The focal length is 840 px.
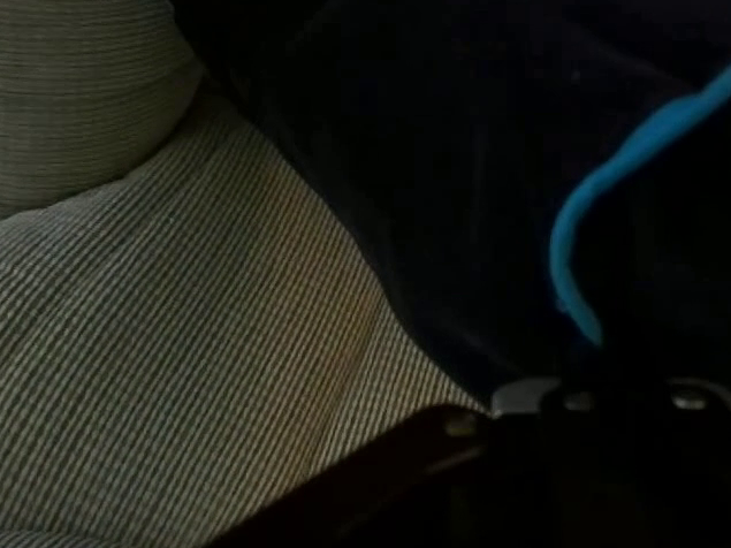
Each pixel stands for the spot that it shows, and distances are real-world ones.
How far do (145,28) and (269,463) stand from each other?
24.8 centimetres

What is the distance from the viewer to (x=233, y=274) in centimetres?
50.4

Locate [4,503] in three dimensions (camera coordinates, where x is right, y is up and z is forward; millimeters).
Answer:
(-165, -106, 407)

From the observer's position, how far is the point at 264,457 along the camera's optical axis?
46.4 centimetres

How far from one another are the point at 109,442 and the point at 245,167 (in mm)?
193

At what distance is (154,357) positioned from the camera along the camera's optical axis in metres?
0.458

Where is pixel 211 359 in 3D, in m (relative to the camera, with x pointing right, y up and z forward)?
(-0.084, -0.047, 0.474)

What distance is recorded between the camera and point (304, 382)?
49.7cm

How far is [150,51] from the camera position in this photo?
48.7cm

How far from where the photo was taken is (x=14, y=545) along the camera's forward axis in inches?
15.23

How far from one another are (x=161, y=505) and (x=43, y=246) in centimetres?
15.1

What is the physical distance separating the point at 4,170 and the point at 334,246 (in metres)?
0.196

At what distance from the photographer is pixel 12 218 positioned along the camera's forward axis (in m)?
0.494

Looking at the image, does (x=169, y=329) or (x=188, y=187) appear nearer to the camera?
(x=169, y=329)

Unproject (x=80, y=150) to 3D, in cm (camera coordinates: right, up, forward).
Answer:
(-16.3, 7.2, 50.1)

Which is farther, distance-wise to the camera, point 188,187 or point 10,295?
point 188,187

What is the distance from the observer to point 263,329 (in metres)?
0.498

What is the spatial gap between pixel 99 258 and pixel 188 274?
48mm

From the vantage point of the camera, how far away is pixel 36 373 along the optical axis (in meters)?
0.427

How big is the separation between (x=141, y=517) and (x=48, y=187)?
201 millimetres
